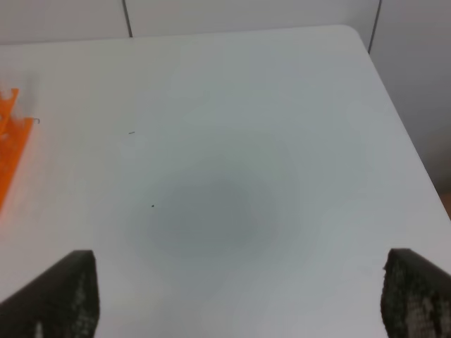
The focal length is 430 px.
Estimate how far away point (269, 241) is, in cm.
42.4
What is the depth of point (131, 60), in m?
0.648
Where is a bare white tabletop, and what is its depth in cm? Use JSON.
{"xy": [211, 176], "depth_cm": 48.6}
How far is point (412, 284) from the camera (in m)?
0.100
